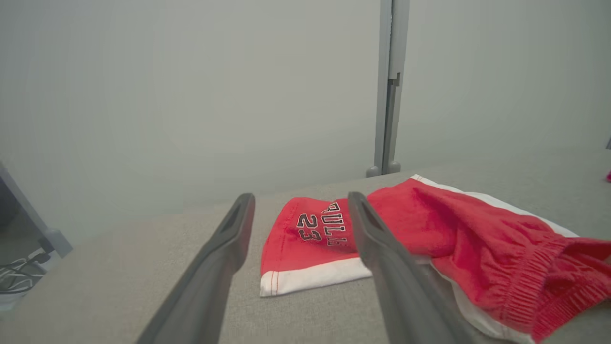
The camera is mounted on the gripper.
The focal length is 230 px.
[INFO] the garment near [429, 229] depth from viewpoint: 8.9 inches.
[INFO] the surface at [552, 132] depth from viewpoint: 30.1 inches.
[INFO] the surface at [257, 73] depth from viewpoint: 21.4 inches.
